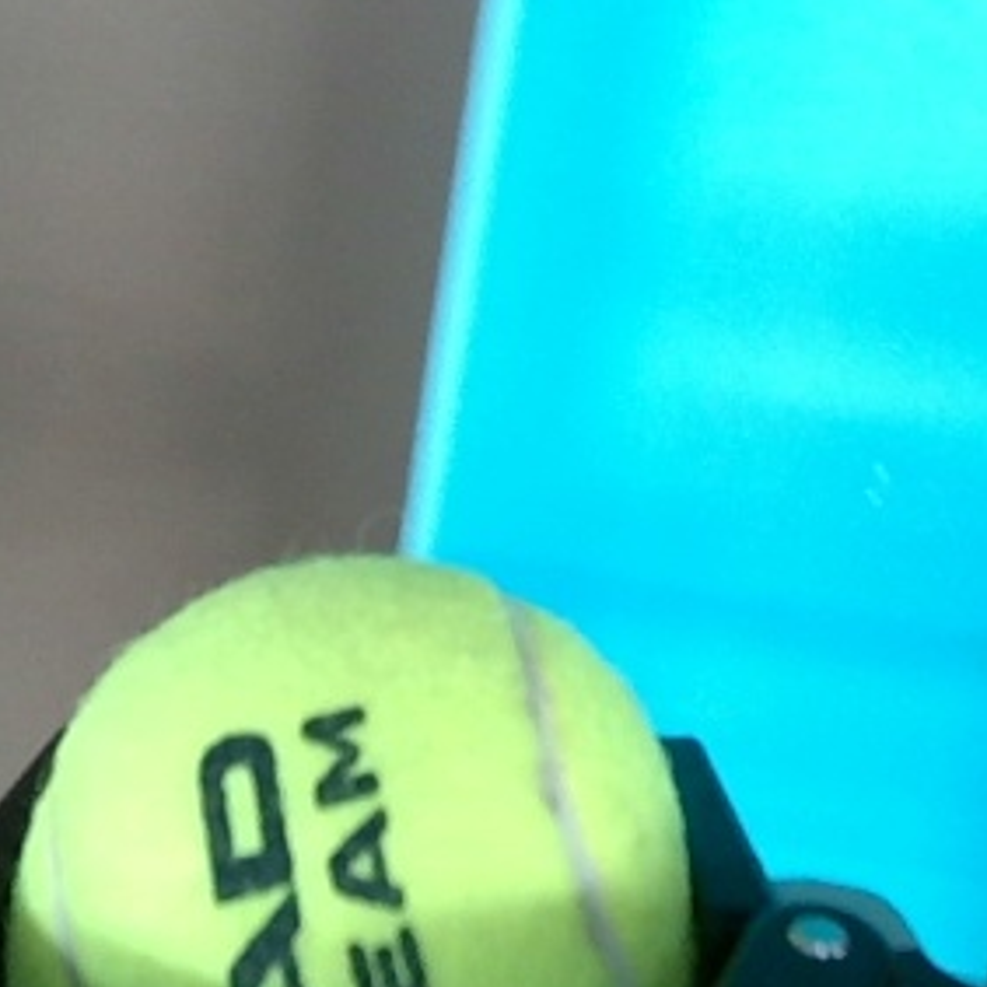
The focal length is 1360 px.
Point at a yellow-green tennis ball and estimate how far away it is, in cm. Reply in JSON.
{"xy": [355, 855], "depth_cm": 10.7}
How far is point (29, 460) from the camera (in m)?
0.364
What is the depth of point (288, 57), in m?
0.332
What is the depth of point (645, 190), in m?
0.343
